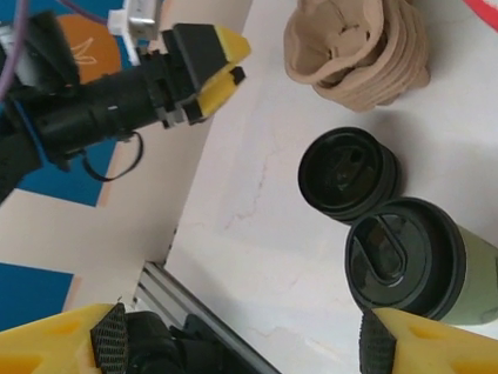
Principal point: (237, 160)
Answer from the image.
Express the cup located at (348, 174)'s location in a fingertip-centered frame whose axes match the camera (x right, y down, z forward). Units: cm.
(10.9, -1.9, 36.5)
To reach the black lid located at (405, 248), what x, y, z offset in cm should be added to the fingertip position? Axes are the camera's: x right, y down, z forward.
(10.7, 2.3, 20.1)
